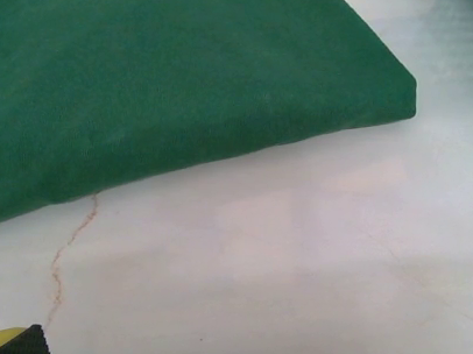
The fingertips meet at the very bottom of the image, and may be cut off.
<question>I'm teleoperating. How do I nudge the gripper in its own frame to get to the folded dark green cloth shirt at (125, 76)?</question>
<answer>left 6.6 centimetres, up 2.4 centimetres and forward 13.9 centimetres</answer>
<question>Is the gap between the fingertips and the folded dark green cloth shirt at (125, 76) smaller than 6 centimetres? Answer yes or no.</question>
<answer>no</answer>
